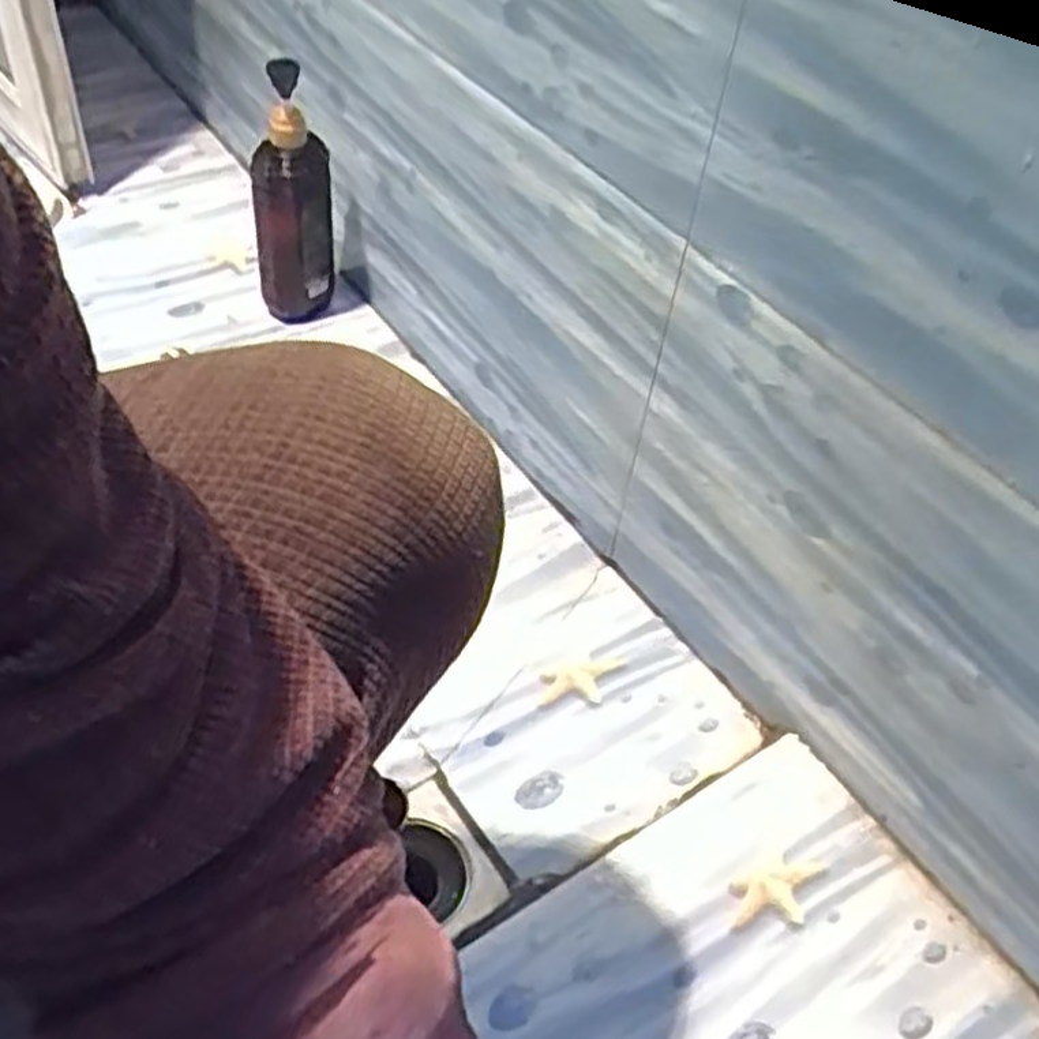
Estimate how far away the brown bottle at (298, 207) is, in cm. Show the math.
Opposite edges: (283, 58), (297, 323)
Physical size ≈ 23.8 cm
Size in the image = √((297 - 283)² + (323 - 58)²) = 265 px
Focal length ≈ 1030 px
Distance from the camera = focal length × physical size / size in the image = 1030 × 23.8 / 265 = 92.5 cm
